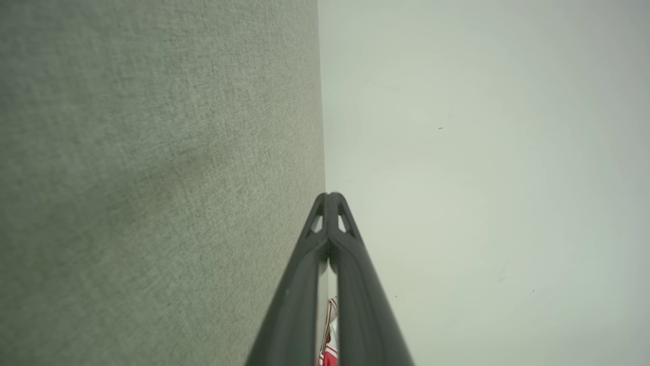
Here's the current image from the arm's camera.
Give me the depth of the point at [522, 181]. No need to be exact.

Roughly 41 cm from the viewpoint.

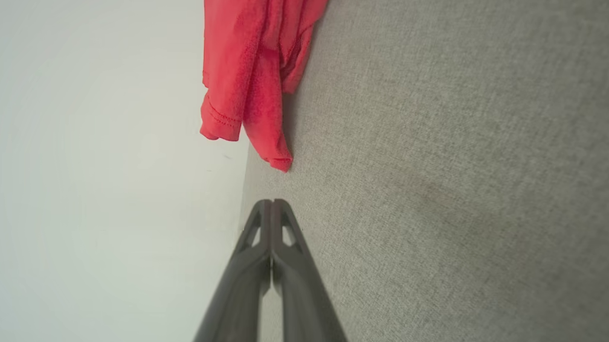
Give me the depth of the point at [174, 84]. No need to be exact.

Roughly 47 cm from the viewpoint.

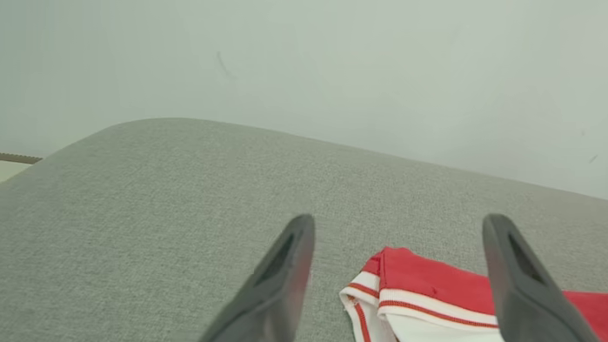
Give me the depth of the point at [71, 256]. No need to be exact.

Roughly 27 cm from the viewpoint.

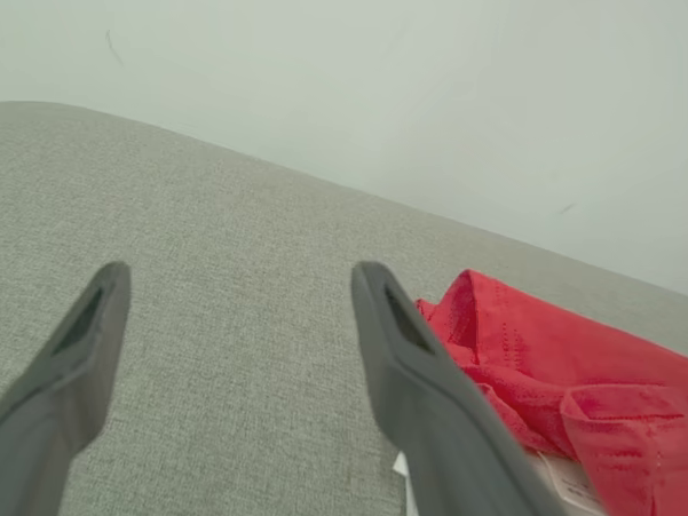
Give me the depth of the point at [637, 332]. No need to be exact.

Roughly 41 cm from the viewpoint.

